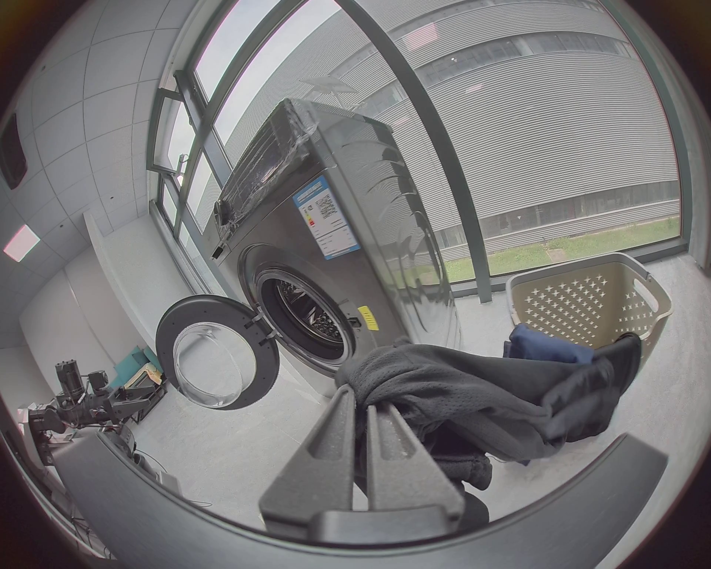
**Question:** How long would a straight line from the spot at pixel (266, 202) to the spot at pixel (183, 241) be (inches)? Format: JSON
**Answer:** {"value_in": 157.5}

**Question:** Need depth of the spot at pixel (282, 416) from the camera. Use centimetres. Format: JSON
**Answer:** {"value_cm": 79.5}

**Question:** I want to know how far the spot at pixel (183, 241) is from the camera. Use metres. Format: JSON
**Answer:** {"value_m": 2.790}

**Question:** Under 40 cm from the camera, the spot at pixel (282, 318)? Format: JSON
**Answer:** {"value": false}

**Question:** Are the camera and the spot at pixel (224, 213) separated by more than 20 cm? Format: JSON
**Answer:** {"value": true}

